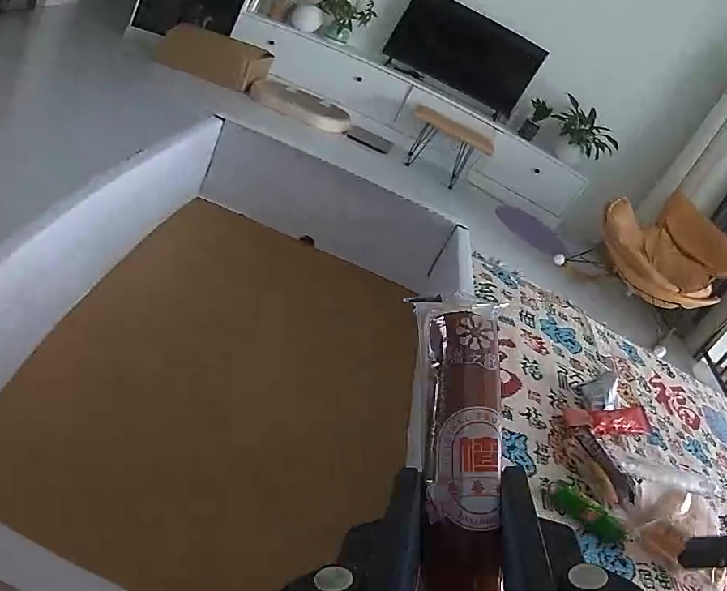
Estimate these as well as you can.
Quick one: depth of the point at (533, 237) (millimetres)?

Approximately 2658 millimetres.

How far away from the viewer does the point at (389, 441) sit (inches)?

Roughly 15.1 inches from the viewpoint.

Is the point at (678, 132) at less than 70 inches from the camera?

no

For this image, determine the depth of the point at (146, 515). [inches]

Close to 10.0 inches.

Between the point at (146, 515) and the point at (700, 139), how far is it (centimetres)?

The distance is about 323.2 centimetres.

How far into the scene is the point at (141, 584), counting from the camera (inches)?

8.6 inches from the camera.

